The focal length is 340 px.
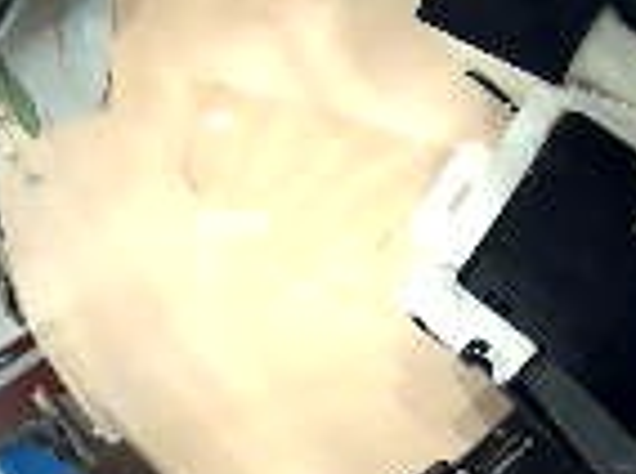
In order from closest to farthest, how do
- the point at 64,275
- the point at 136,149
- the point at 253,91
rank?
1. the point at 253,91
2. the point at 136,149
3. the point at 64,275

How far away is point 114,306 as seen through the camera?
0.202 m

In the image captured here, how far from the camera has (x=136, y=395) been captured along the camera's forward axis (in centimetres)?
26.5

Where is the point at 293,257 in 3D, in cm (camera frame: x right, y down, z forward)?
(-0.7, 0.6, 9.9)

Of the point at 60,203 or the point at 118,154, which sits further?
the point at 60,203

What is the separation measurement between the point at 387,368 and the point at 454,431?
0.101 ft

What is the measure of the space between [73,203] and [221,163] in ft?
0.470

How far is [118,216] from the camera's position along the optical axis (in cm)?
15.1

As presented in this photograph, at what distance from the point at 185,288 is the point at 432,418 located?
0.363ft

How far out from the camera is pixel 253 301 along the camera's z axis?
0.118m

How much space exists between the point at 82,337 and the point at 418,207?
0.371 m

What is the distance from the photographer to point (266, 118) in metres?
0.087

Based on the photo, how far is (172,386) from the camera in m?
0.199

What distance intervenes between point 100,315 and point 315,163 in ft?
0.768

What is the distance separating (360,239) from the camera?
85 mm

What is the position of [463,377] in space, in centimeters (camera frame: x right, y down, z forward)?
(4.0, 3.8, 8.2)

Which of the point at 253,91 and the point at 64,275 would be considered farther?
the point at 64,275

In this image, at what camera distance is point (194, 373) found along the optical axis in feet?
0.557

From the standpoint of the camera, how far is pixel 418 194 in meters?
0.073

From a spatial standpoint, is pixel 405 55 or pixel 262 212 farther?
pixel 262 212

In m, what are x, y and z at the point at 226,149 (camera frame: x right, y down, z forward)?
(-0.027, -0.026, 0.098)

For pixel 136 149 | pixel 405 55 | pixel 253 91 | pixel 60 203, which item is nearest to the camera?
pixel 405 55

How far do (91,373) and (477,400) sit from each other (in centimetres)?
44.6
